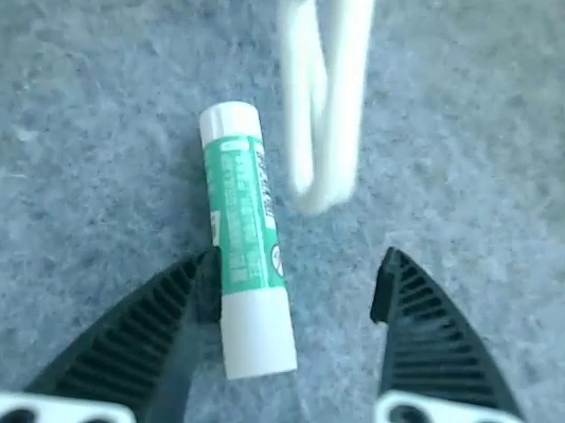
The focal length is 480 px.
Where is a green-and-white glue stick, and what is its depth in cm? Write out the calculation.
Location: (245, 233)
Edges: (231, 102), (262, 375)
Size in pixels = √((262 - 231)² + (375 - 102)²) = 275 px
Actual size ≈ 8.1 cm
Distance from the camera = focal length · actual size / size in pixels = 480 · 8.1 / 275 = 14.1 cm
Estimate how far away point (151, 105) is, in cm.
17.0
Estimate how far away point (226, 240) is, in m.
0.139
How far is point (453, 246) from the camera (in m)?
0.168
